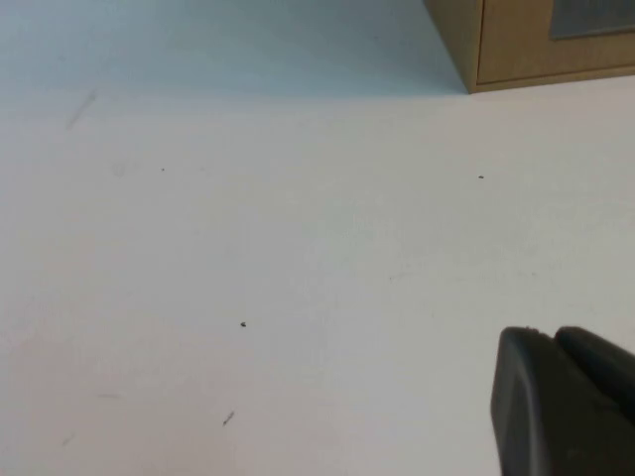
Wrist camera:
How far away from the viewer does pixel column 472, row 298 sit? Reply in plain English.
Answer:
Somewhere near 25.2 centimetres.
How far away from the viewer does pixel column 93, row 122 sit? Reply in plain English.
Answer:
Somewhere near 37.5 centimetres.
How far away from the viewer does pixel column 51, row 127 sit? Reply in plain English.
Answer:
Somewhere near 37.7 centimetres.
